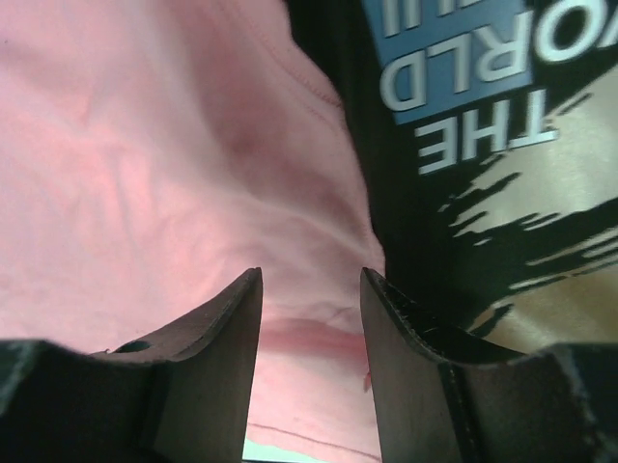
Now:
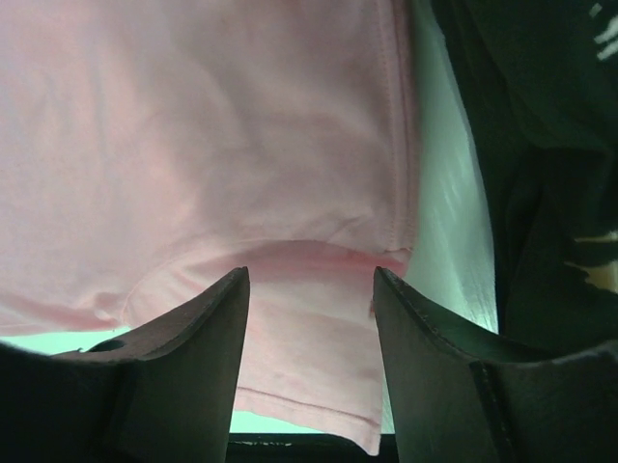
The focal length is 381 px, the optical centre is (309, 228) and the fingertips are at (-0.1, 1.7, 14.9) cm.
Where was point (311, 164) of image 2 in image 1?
[306, 264]
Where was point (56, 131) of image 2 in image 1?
[91, 223]
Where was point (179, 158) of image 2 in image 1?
[195, 250]
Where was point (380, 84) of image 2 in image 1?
[355, 211]
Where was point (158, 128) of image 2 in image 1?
[176, 228]
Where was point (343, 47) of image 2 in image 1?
[320, 183]
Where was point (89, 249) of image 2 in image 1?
[125, 312]
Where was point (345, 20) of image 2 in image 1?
[319, 163]
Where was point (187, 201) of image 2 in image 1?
[204, 281]
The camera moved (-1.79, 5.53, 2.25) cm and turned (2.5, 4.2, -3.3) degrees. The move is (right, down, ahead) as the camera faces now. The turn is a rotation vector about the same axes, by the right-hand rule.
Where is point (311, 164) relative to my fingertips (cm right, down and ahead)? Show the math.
Same point in image 1: (306, 264)
Lens distortion: small
Without the rotation = (306, 264) rotated by (-2.5, -4.2, 3.3) degrees = (275, 280)
Parallax in y = 280 - 164 = 116 px
Pixels from centre = 280 - 228 = 52 px
Depth = (focal length · move down - pixels from centre · move ahead) / parallax = (381 · 5.53 - 52 · 2.25) / 116 = (2106.93 - 117) / 116 = 1989.93 / 116 = 17.2 cm
Right of the camera = (x - centre x) · depth / focal length = (311 - 309) · 17.2 / 381 = 0.1 cm
Down from the camera = (y - centre y) · depth / focal length = (164 - 228) · 17.2 / 381 = -2.9 cm
From the fingertips = (right, down, depth) - fingertips = (0.1, -2.9, 17.2) - (-0.1, 1.7, 14.9) = (0.2, -4.6, 2.3) cm
Would the fingertips close on that exact spot? no
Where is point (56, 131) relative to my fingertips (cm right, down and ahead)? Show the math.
Same point in image 1: (91, 223)
Lens distortion: small
Without the rotation = (91, 223) rotated by (-2.5, -4.2, 3.3) degrees = (53, 226)
Parallax in y = 226 - 131 = 95 px
Pixels from centre = 226 - 228 = -2 px
Depth = (focal length · move down - pixels from centre · move ahead) / parallax = (381 · 5.53 - (-2) · 2.25) / 95 = (2106.93 - (-4.5)) / 95 = 2111.43 / 95 = 22.2 cm
Right of the camera = (x - centre x) · depth / focal length = (56 - 309) · 22.2 / 381 = -14.7 cm
Down from the camera = (y - centre y) · depth / focal length = (131 - 228) · 22.2 / 381 = -5.7 cm
From the fingertips = (right, down, depth) - fingertips = (-14.7, -5.7, 22.2) - (-0.1, 1.7, 14.9) = (-14.6, -7.4, 7.3) cm
Would the fingertips close on that exact spot? no
